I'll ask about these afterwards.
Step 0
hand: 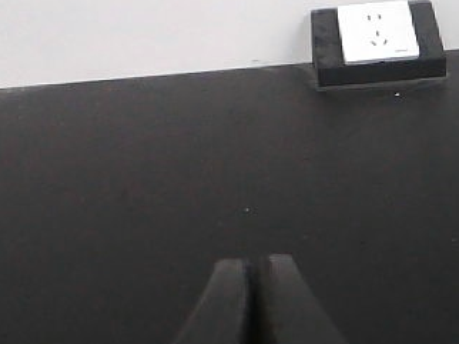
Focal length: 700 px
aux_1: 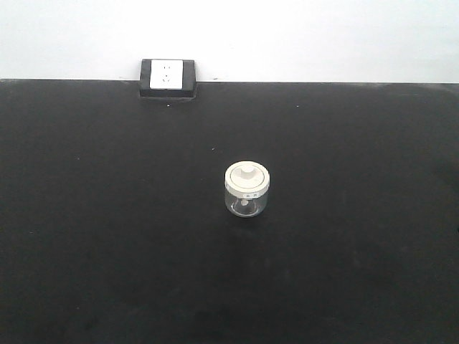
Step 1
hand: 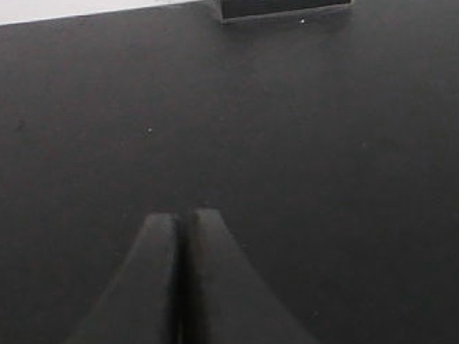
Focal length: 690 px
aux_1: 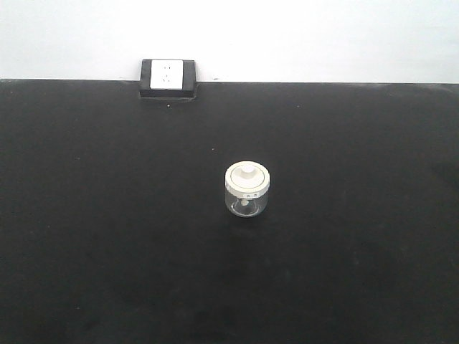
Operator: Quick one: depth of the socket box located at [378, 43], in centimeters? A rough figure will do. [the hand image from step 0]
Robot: The socket box located at [378, 43] lies at roughly 79 cm from the camera.
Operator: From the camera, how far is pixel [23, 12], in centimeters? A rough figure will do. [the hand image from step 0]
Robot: Pixel [23, 12] lies at roughly 85 cm from the camera.
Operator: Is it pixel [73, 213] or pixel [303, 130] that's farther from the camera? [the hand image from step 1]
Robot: Out of pixel [73, 213] and pixel [303, 130], the one further from the camera is pixel [303, 130].
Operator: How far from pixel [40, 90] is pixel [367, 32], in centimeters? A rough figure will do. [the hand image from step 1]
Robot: Measured in 3D, the distance from pixel [367, 32] to pixel [40, 90] is 33 cm.
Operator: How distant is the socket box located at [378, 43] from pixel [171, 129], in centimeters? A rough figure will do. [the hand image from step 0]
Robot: The socket box located at [378, 43] lies at a distance from pixel [171, 129] of about 26 cm.
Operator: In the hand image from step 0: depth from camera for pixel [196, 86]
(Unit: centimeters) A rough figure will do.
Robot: The estimated depth of pixel [196, 86] from the camera is 84 cm.
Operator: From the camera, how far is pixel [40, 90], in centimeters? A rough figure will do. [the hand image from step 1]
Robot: The z-distance from the camera to pixel [40, 90] is 64 cm.
